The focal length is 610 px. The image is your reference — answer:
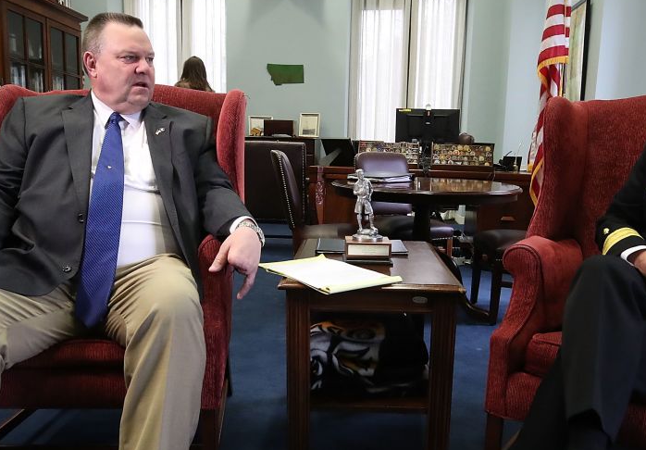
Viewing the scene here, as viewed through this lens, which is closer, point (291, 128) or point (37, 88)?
point (37, 88)

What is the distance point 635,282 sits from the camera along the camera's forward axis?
124cm

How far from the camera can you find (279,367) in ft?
8.14

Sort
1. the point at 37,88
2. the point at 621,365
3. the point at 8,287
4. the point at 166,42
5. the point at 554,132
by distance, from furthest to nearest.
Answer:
the point at 166,42
the point at 37,88
the point at 554,132
the point at 8,287
the point at 621,365

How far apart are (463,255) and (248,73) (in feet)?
12.7

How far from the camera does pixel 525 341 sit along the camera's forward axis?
1398 millimetres

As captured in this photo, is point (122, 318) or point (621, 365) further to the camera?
point (122, 318)

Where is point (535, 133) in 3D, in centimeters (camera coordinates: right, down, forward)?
(122, -52, 346)

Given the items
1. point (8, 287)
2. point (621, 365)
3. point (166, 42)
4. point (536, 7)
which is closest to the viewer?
point (621, 365)

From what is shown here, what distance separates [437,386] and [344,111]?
594 cm

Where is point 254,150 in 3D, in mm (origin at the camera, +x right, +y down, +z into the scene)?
(-514, -561, 4823)

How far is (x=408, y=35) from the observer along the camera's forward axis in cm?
713

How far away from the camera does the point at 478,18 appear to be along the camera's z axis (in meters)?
6.83

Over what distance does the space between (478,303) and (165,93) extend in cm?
220

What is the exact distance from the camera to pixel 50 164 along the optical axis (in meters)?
1.60

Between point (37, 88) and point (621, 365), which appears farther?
point (37, 88)

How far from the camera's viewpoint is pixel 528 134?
6235 millimetres

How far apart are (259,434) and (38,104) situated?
3.71 feet

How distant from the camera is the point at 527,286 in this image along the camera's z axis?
1.45 m

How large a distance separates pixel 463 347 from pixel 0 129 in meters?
1.96

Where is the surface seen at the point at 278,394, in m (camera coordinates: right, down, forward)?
(-0.16, 0.62, 2.21)

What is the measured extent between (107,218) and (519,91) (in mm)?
5673

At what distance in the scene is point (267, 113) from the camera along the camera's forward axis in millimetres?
7265
